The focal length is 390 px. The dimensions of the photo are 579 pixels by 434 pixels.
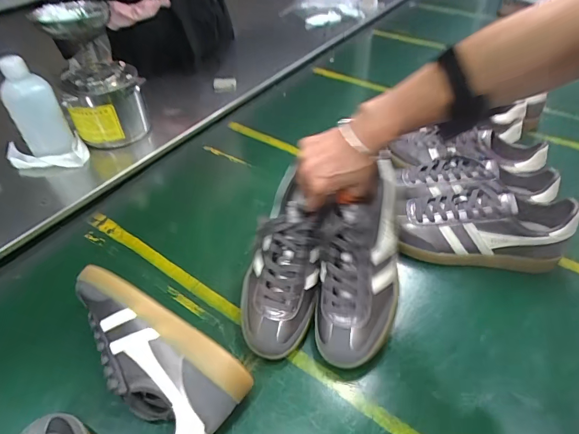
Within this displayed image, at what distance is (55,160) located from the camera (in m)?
0.701

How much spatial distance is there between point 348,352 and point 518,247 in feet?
0.929

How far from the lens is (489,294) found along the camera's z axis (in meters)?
0.542

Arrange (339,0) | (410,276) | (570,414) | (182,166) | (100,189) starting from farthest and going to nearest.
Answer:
1. (339,0)
2. (182,166)
3. (100,189)
4. (410,276)
5. (570,414)

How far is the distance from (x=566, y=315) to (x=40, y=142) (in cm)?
88.4

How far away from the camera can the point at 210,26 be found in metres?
1.017

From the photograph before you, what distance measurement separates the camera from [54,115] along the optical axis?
705mm

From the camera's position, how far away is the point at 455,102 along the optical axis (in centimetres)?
35.6

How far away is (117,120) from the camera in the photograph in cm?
72.3

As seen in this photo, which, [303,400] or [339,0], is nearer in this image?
[303,400]

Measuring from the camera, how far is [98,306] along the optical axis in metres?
0.446

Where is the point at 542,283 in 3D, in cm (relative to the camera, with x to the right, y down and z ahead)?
(35.5, 9.4, 54.6)

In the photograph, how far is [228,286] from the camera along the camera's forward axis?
4.585 feet

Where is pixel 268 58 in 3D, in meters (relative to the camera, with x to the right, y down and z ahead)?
(-0.067, -0.501, 1.231)

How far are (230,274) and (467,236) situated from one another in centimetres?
96.0

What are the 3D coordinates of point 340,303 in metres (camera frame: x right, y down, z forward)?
(0.058, 0.098, 0.441)

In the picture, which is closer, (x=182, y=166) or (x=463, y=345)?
(x=463, y=345)

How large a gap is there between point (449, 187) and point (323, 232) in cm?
25.5

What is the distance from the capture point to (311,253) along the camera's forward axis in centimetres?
46.5

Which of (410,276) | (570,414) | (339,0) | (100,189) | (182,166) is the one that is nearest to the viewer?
(570,414)

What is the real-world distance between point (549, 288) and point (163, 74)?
96.3 cm

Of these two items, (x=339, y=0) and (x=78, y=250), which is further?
(x=339, y=0)

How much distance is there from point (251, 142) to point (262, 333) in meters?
0.556
